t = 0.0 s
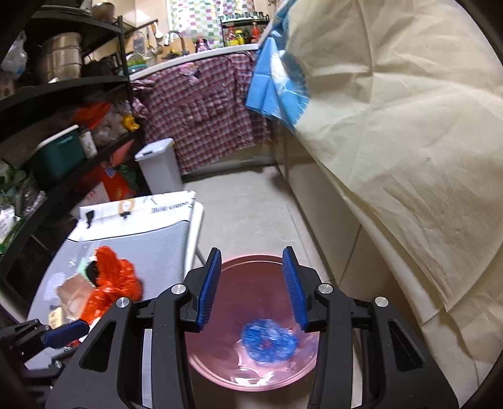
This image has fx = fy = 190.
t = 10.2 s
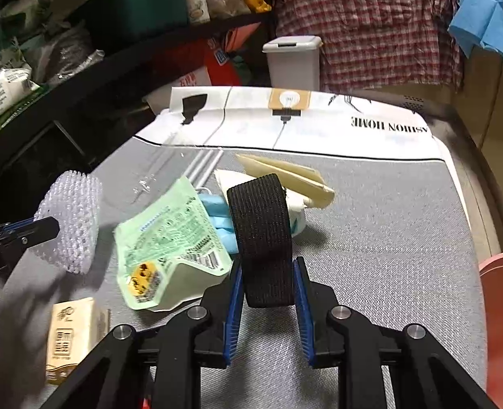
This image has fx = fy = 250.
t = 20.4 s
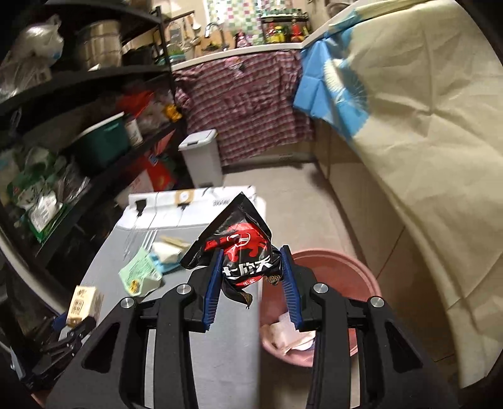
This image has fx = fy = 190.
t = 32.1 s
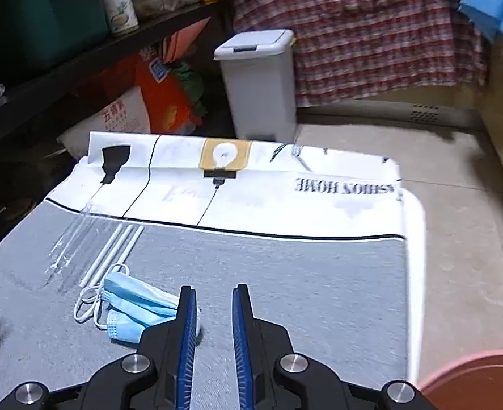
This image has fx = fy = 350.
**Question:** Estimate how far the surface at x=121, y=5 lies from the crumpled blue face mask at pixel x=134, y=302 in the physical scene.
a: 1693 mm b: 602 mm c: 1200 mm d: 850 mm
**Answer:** b

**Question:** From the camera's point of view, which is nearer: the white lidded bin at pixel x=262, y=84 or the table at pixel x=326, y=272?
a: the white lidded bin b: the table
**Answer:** b

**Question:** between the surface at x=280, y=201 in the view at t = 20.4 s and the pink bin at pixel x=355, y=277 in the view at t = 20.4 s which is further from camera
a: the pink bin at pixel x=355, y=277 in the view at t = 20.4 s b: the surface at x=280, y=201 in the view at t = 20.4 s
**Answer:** b

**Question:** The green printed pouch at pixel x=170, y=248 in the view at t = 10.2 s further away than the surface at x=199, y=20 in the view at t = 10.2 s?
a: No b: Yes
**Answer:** a

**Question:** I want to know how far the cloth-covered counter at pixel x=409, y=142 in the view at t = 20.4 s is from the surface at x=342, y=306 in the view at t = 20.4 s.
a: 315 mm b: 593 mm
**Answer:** a

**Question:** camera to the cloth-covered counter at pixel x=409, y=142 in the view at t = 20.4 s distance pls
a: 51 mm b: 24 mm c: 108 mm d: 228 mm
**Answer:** d

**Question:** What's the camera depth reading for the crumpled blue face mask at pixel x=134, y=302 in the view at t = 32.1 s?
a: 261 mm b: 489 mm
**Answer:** a

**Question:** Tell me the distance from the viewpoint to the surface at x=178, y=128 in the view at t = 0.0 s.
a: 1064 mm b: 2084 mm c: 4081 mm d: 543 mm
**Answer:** a

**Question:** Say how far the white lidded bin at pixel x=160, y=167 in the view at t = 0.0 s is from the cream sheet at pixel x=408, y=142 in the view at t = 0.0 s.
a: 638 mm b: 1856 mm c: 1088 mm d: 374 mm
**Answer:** c

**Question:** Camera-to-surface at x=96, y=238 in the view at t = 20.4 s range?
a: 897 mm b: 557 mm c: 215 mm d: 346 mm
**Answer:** b

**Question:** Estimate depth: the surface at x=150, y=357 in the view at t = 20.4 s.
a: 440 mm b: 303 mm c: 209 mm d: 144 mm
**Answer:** c

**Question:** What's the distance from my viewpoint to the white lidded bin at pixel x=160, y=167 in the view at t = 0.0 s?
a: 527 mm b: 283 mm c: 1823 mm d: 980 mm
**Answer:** d

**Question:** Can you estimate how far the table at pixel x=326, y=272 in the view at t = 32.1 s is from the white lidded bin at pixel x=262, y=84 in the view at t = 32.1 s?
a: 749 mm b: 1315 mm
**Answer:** a

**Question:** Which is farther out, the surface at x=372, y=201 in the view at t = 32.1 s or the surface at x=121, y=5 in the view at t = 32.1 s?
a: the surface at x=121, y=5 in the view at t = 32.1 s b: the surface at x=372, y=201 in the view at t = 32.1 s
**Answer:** a

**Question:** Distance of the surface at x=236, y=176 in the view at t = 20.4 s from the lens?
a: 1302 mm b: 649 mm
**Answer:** a

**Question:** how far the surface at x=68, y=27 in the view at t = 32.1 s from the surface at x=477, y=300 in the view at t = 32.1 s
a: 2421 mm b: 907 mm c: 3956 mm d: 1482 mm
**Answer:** b

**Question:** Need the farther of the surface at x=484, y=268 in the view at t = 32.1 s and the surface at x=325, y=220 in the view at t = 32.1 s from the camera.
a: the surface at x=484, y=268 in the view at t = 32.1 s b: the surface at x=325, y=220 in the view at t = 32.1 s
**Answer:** a

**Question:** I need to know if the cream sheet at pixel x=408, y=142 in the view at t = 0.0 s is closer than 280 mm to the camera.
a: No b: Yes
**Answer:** b

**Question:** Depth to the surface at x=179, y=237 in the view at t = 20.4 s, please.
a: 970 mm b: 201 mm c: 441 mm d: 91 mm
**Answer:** c

